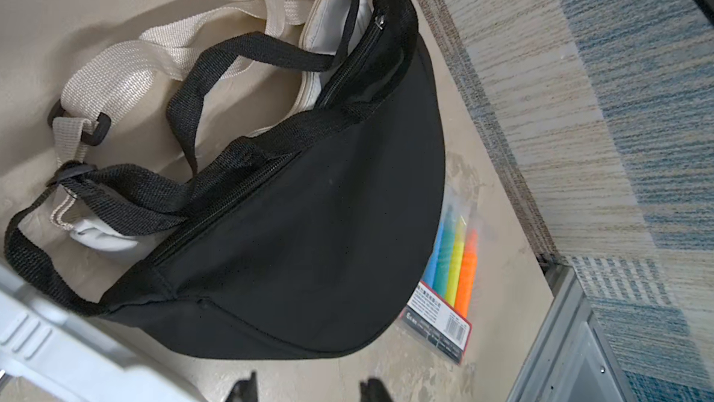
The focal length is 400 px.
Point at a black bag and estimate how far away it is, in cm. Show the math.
Location: (285, 272)
Edges: (184, 79), (385, 328)
Apparent size = sqrt((385 - 184)^2 + (328 - 79)^2) = 320 px
Real size: about 22.2 cm
Depth = focal length * real size / apparent size = 400 * 22.2 / 320 = 27.8 cm
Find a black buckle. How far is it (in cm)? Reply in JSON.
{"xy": [92, 136], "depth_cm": 22.0}
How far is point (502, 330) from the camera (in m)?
0.45
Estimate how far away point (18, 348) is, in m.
0.18
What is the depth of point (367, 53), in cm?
32.4
